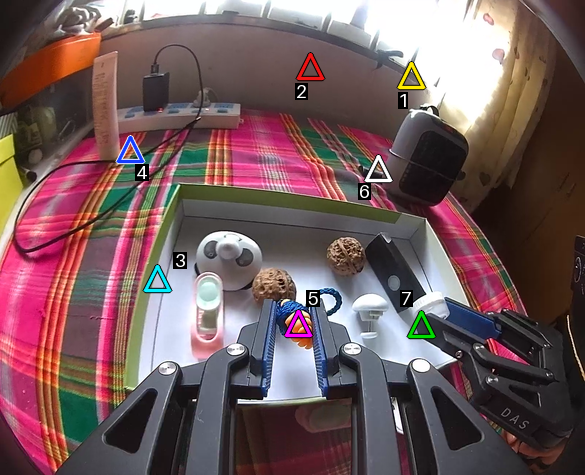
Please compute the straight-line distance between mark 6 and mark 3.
I get 358 mm.
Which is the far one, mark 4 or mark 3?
Mark 4 sits farther back.
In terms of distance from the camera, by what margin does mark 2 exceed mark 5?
Looks like 278 mm.
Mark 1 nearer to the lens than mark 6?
No.
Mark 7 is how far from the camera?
Approximately 127 mm.
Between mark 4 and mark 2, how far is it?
Around 412 mm, point to point.
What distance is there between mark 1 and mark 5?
roughly 709 mm
